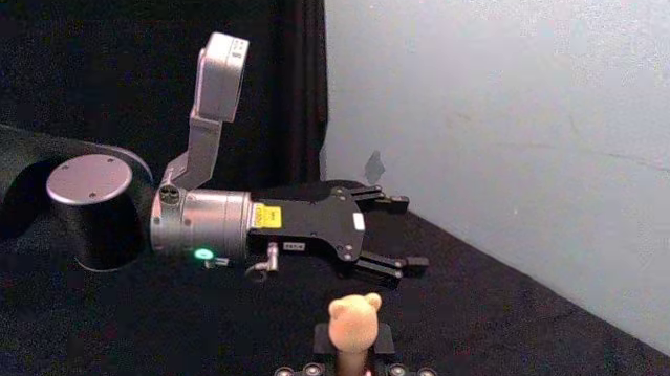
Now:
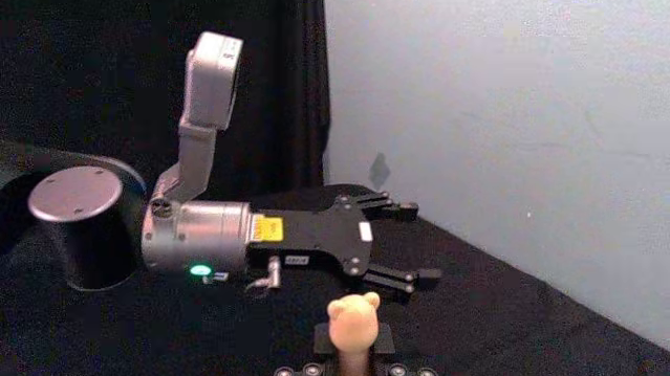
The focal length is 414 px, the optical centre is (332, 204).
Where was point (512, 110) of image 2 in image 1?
[502, 111]
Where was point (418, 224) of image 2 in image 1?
[409, 217]
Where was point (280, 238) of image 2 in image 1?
[279, 225]
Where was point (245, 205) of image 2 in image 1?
[247, 194]
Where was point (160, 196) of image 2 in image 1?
[169, 183]
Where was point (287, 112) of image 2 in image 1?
[286, 110]
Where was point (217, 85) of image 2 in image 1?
[226, 81]
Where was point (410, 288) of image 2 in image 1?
[399, 274]
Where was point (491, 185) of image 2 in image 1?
[481, 184]
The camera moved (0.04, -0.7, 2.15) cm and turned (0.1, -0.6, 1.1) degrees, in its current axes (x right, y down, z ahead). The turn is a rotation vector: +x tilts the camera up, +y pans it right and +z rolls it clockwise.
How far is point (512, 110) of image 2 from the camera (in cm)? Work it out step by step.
In image 1: (502, 111)
Lens distortion: small
With the camera's turn undone = (502, 111) rotated by (-0.1, 0.6, -1.1) degrees = (505, 108)
Shift in x = 505 - 512 = -7 px, too small to triangulate
Estimated depth: about 52.2 cm
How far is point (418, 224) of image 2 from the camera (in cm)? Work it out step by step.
In image 1: (409, 217)
Lens distortion: small
With the camera's turn undone = (409, 217) rotated by (-0.1, 0.6, -1.1) degrees = (414, 216)
Shift in y = 216 - 224 = -8 px, too small to triangulate
Estimated depth: about 68.1 cm
